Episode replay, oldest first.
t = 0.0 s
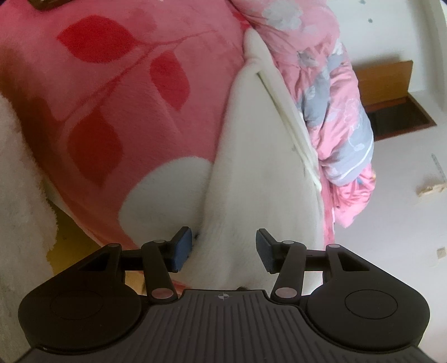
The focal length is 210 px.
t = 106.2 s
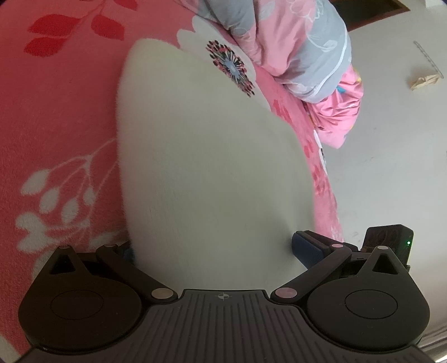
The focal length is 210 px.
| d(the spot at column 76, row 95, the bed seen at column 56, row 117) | 2.5 cm |
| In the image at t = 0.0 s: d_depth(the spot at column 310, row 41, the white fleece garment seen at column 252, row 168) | 22.7 cm |
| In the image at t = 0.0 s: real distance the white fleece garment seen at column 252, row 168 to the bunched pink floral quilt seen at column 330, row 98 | 58.3 cm |
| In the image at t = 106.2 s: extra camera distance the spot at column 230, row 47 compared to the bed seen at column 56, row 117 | 26.3 cm |
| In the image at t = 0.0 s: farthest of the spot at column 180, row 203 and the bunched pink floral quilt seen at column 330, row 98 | The bunched pink floral quilt seen at column 330, row 98 |
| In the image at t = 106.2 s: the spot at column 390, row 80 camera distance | 111.5 cm |
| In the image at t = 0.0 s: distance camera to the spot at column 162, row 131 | 13.3 cm |
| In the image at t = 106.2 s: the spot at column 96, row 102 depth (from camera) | 12.4 cm |
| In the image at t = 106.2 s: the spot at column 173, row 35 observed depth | 23.3 cm |
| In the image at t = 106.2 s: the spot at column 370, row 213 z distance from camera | 131.0 cm |
